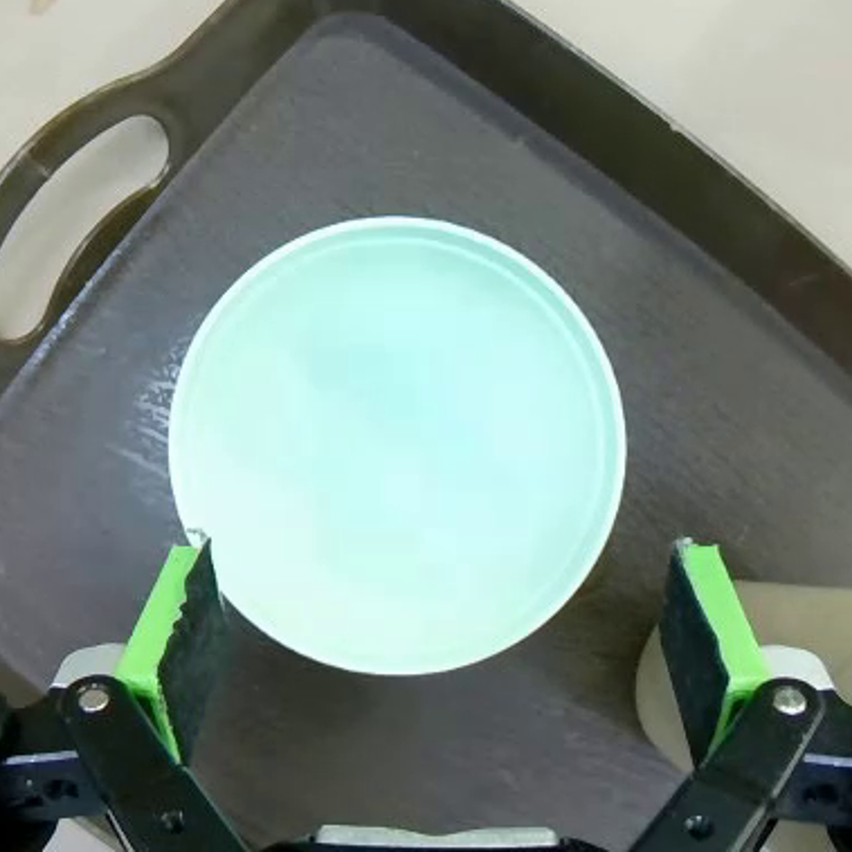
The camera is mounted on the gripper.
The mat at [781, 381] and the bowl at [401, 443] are 138 mm apart.
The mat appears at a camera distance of 264 mm.
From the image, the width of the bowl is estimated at 113 mm.
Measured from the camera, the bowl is 215 mm away.
